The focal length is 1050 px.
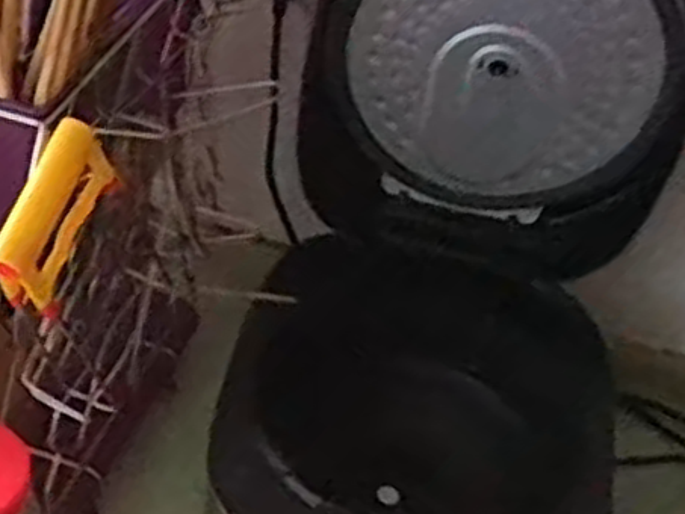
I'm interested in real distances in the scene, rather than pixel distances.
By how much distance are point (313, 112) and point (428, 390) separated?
23.9 centimetres

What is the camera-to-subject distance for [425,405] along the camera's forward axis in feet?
2.808

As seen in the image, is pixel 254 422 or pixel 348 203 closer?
pixel 254 422

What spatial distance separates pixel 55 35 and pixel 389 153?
1.110 ft

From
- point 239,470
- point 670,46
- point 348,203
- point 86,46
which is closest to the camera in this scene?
point 86,46

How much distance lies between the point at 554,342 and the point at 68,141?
438mm

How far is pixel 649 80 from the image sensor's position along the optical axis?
2.473 ft

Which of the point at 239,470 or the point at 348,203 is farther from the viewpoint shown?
the point at 348,203

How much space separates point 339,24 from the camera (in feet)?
2.478

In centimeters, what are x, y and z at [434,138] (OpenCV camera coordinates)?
(6.8, -8.9, 80.6)

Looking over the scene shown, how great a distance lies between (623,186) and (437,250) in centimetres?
15.1

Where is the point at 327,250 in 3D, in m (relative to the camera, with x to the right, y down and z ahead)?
(-0.013, -0.005, 0.818)

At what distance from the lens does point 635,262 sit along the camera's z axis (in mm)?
951

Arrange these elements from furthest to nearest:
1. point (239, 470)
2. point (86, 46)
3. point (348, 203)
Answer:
1. point (348, 203)
2. point (239, 470)
3. point (86, 46)

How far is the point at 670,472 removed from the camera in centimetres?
94.8

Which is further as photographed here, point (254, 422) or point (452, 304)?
point (452, 304)

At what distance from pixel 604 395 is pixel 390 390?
0.160 m

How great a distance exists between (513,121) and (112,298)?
319 millimetres

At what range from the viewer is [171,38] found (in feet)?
2.287

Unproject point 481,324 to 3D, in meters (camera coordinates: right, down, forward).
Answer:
(0.104, 0.051, 0.820)

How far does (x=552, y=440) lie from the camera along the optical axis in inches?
33.31

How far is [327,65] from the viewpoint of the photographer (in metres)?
0.778

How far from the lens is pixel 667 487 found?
950mm
